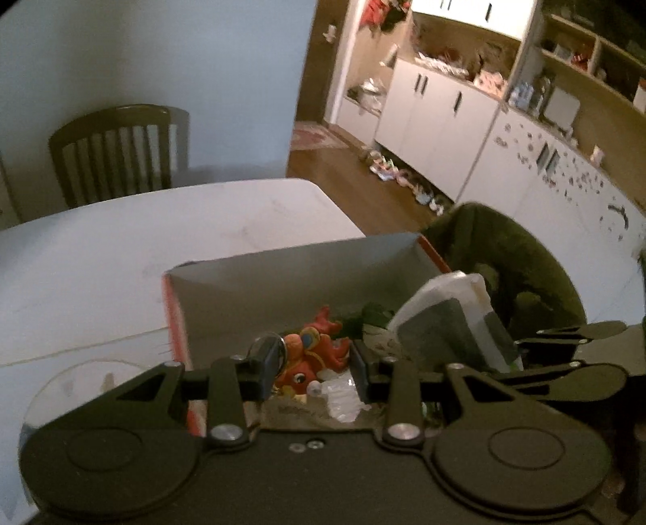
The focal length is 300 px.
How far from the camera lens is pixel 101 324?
0.291m

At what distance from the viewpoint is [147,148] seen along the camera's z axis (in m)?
0.884

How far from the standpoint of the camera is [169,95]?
85.7cm

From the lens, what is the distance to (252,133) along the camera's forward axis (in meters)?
1.155

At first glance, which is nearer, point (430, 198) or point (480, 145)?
point (480, 145)

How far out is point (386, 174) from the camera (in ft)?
7.329

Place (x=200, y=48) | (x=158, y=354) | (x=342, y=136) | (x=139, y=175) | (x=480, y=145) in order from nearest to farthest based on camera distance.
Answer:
(x=158, y=354), (x=200, y=48), (x=139, y=175), (x=480, y=145), (x=342, y=136)

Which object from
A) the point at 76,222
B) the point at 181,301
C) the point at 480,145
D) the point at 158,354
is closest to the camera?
the point at 181,301

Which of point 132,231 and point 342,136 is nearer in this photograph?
point 132,231

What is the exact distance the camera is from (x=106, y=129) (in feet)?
2.420

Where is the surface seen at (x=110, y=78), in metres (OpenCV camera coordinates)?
(-0.714, -0.680, 0.678)

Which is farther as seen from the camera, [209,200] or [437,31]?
[437,31]

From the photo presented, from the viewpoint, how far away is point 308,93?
2586mm

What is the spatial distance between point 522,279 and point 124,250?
770mm

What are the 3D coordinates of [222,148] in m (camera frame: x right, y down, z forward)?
(-0.399, -0.534, 1.138)

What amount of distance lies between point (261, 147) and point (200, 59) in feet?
1.620

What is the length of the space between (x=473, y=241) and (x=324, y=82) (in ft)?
8.817

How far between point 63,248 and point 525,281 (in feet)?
2.940

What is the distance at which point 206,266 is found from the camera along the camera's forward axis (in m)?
0.246

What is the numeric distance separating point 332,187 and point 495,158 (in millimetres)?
1133

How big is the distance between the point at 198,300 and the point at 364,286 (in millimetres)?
196

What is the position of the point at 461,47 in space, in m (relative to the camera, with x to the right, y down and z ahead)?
(1.102, -1.764, 1.611)

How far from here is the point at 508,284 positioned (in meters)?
0.595
